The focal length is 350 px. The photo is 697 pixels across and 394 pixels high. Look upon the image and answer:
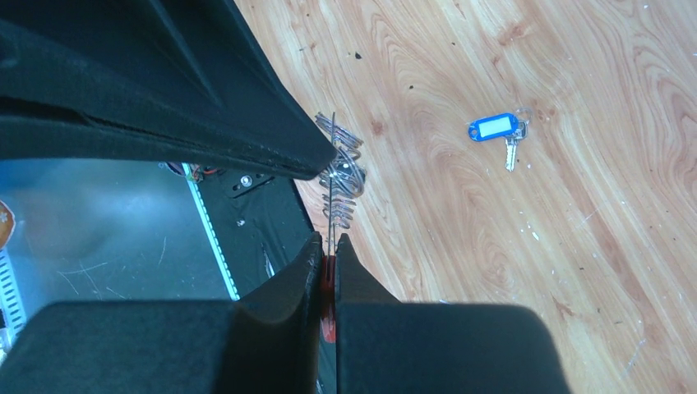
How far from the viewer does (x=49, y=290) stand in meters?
0.508

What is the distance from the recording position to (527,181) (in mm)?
355

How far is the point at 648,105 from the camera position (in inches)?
13.05

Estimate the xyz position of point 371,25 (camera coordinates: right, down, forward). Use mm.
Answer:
(30, -196, 406)

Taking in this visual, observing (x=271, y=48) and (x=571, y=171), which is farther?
(x=271, y=48)

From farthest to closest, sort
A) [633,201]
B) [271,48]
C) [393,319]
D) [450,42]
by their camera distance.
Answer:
[271,48] → [450,42] → [633,201] → [393,319]

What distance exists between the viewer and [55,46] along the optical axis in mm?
67

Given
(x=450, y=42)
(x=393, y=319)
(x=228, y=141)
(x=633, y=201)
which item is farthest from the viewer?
(x=450, y=42)

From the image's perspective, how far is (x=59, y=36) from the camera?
0.073 meters

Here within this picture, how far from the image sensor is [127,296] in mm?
472

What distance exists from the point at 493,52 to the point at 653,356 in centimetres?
32.7

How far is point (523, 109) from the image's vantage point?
14.16 inches

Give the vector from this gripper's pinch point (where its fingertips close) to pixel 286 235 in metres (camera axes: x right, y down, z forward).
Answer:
(-0.064, 0.029, 0.270)

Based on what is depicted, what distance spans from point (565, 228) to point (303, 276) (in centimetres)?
33.7

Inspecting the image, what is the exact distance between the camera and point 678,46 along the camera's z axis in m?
0.328

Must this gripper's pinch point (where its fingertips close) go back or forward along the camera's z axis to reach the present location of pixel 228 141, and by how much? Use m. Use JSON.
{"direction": "back", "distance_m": 0.056}

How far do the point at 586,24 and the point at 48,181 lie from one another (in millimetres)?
720

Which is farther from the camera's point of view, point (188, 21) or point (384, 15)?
point (384, 15)

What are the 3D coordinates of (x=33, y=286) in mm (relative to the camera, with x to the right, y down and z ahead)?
(-461, 136, 517)

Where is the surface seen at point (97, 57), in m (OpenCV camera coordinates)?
(-0.054, -0.030, 0.076)

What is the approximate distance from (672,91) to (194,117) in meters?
0.426

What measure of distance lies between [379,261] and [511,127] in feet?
0.643

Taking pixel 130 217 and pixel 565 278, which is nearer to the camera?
pixel 565 278

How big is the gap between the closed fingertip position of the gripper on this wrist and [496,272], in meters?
0.270

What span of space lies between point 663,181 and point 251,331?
1.377 feet

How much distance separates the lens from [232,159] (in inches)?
3.93

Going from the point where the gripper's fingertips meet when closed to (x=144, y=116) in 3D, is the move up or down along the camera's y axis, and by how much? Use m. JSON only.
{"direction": "up", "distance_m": 0.038}
